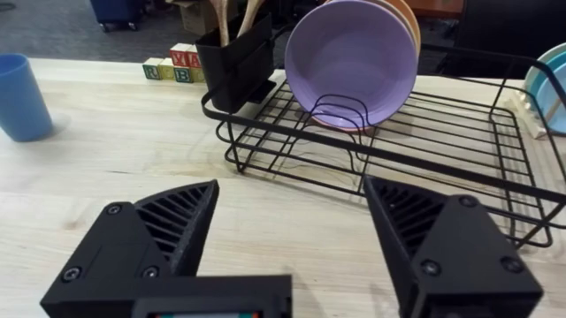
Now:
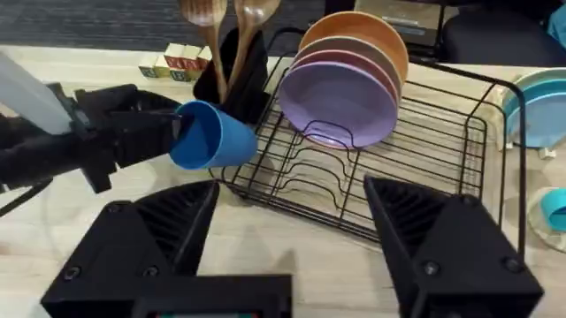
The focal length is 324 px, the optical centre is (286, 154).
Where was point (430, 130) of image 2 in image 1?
[451, 121]
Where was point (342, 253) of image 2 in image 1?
[365, 229]
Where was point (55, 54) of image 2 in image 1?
[63, 64]
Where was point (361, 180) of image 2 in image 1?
[380, 158]
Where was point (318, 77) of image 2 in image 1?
[328, 34]
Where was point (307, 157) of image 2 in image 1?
hidden
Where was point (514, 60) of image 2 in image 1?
hidden
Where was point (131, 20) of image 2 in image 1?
hidden
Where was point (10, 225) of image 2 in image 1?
out of view
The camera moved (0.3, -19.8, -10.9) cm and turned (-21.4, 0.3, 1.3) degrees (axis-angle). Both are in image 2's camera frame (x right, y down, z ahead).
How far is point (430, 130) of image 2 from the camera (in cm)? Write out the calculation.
In image 1: (451, 121)
Lens distortion: small
Without the rotation = (451, 121) rotated by (21.4, -0.3, -1.3) degrees = (466, -17)
Shift in y = -17 - 130 = -147 px
Pixels from centre = -17 - 154 = -171 px
Depth = (focal length * move down - pixels from centre * move ahead) / shift = (324 * (-19.8) - (-171) * (-10.9)) / (-147) = (-6415.2 - 1863.9) / (-147) = -8279.1 / (-147) = 56.3 cm
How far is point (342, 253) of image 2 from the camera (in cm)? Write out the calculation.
In image 1: (365, 229)
Lens distortion: small
Without the rotation = (365, 229) rotated by (21.4, -0.3, -1.3) degrees = (362, 105)
Shift in y = 105 - 253 = -148 px
Pixels from centre = 105 - 154 = -49 px
Depth = (focal length * move down - pixels from centre * move ahead) / shift = (324 * (-19.8) - (-49) * (-10.9)) / (-148) = (-6415.2 - 534.1) / (-148) = -6949.3 / (-148) = 47.0 cm
